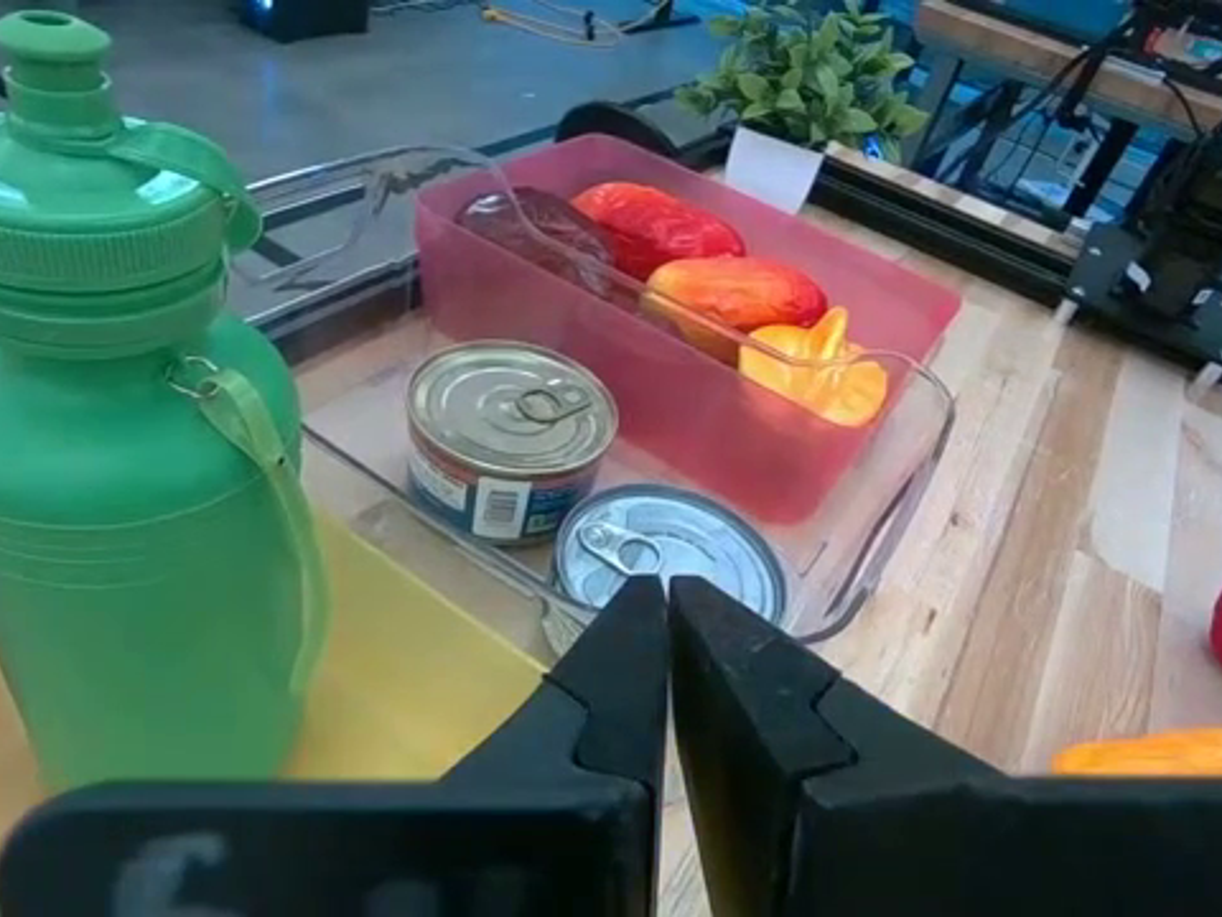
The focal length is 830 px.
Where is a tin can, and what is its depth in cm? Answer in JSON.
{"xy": [510, 411], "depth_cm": 33.8}
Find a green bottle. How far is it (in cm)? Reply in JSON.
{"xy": [103, 411], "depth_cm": 15.3}
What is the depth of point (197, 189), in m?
0.143
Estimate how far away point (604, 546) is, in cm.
30.6
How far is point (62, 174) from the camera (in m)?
0.132
